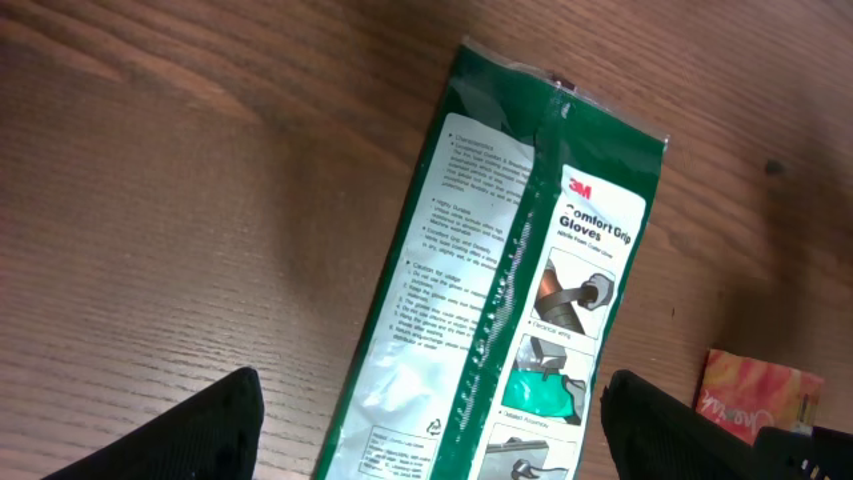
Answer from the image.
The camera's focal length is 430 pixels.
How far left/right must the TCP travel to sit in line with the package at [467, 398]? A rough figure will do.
2 cm to the right, more or less.
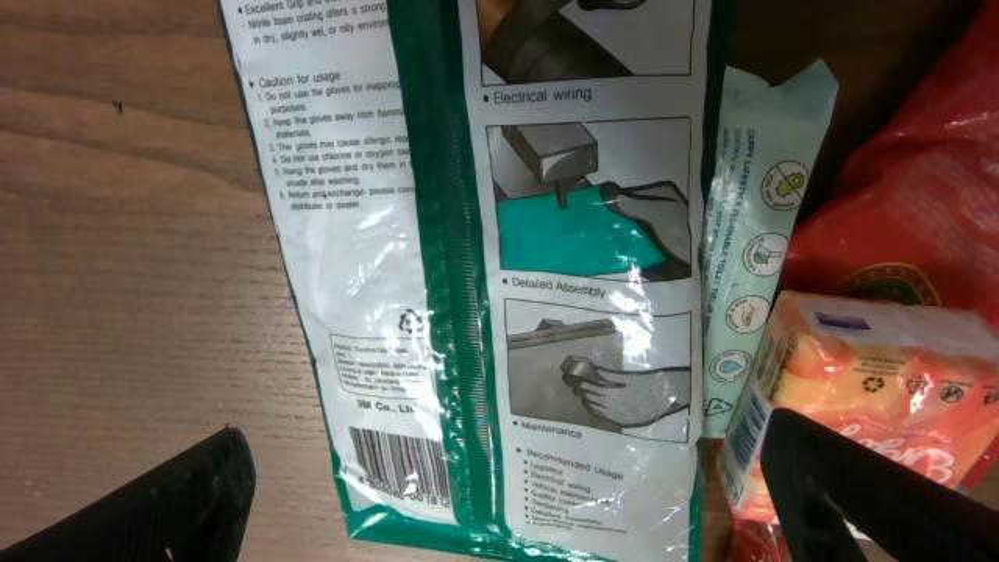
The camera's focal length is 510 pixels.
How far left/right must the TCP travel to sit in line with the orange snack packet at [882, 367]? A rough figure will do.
10 cm to the right, more or less.
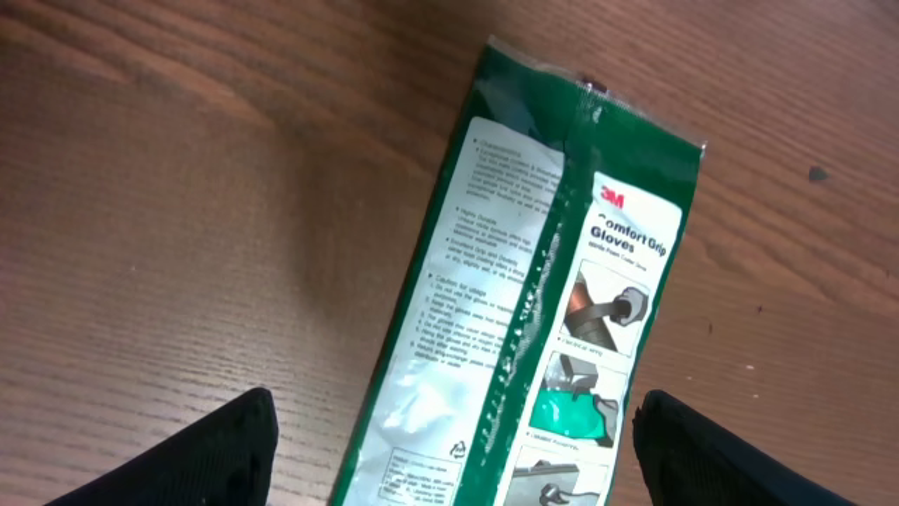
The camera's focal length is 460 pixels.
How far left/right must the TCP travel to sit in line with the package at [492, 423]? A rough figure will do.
2 cm to the right, more or less.
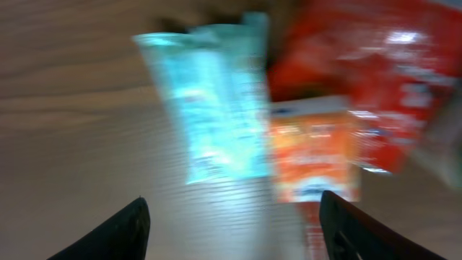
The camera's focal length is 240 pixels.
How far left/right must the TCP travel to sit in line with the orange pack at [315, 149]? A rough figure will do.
5 cm to the right, more or less.
